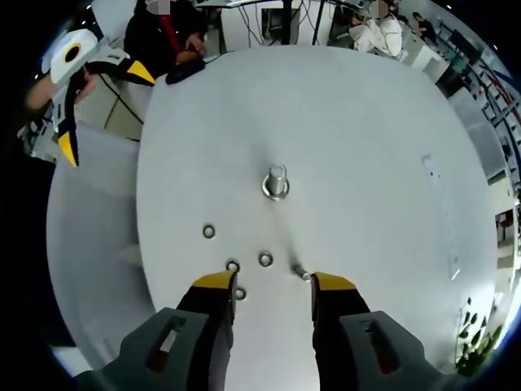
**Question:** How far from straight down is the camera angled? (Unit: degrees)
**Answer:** 17°

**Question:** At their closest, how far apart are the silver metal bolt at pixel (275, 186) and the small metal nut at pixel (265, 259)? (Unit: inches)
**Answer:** 2.6 inches

